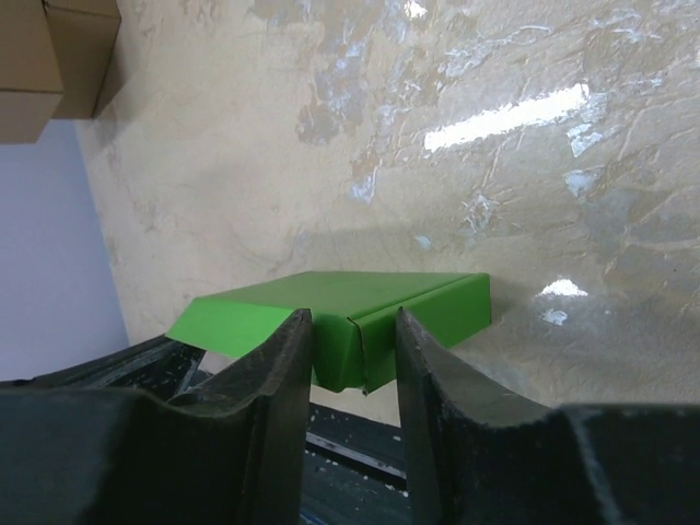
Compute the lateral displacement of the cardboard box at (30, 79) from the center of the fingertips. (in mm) 280 millimeters left
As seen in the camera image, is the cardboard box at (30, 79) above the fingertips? yes
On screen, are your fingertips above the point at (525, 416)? yes
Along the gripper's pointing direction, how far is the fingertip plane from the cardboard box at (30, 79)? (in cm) approximately 27 centimeters
